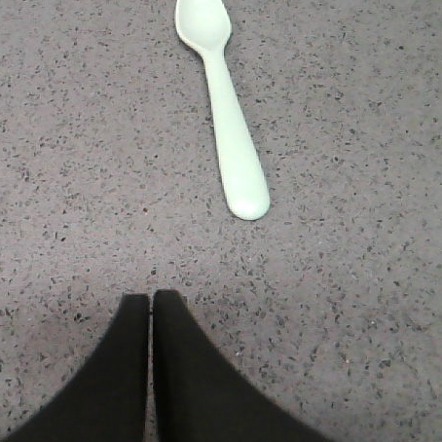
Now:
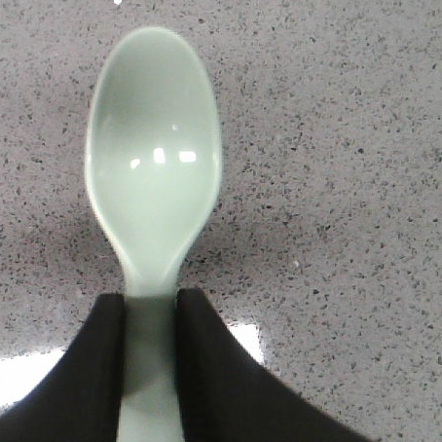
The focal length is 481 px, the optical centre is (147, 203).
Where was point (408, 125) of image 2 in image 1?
[441, 32]
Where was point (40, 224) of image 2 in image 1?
[102, 91]
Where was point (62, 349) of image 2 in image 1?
[116, 193]
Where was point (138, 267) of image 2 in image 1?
moved
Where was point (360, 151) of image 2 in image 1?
[401, 48]
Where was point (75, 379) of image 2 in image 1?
on the gripper
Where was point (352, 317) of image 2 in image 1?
[416, 179]
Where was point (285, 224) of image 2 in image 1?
[337, 100]
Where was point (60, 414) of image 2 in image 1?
on the gripper
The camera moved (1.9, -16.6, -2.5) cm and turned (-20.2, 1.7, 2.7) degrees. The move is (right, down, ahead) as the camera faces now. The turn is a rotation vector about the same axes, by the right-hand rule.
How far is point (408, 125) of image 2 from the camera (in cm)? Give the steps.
Match in image 1: (441, 32)
Lens distortion: small
Without the rotation = (441, 32) rotated by (20.2, -1.7, -2.7) degrees = (471, -209)
Shift in y = -209 - 125 = -334 px
Pixels from centre = -209 - 203 = -412 px
Depth = (focal length * move down - pixels from centre * move ahead) / shift = (481 * (-16.6) - (-412) * (-2.5)) / (-334) = (-7984.6 - 1030) / (-334) = -9014.6 / (-334) = 27.0 cm
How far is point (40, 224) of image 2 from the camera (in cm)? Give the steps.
Match in image 1: (102, 91)
Lens distortion: small
Without the rotation = (102, 91) rotated by (20.2, -1.7, -2.7) degrees = (68, -111)
Shift in y = -111 - 224 = -335 px
Pixels from centre = -111 - 203 = -314 px
Depth = (focal length * move down - pixels from centre * move ahead) / shift = (481 * (-16.6) - (-314) * (-2.5)) / (-335) = (-7984.6 - 785) / (-335) = -8769.6 / (-335) = 26.2 cm
